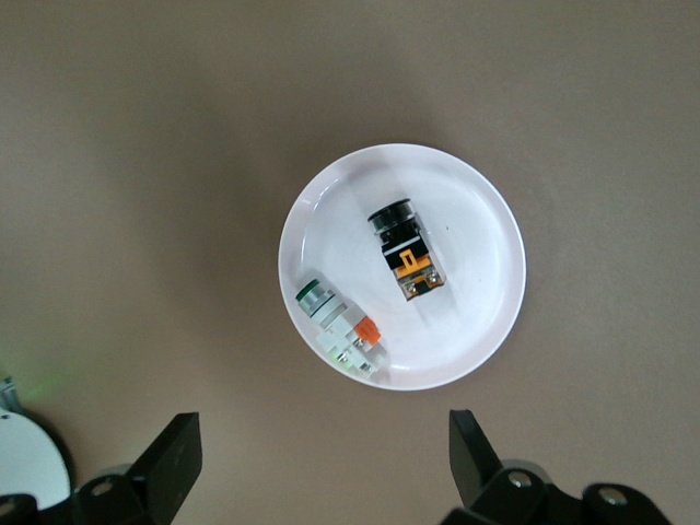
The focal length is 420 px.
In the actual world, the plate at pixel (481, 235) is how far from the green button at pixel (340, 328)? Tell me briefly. From the plate at pixel (481, 235) to the green button at pixel (340, 328) it is 12.3 cm.
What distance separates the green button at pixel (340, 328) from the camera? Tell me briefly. The green button at pixel (340, 328) has a depth from the camera of 31.4 cm.
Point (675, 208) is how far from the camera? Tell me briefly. The camera sees point (675, 208) at a depth of 27.5 cm.
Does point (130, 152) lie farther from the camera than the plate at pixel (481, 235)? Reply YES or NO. YES
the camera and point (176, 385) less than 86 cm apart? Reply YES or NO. YES
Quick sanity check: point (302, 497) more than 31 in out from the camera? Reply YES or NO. NO
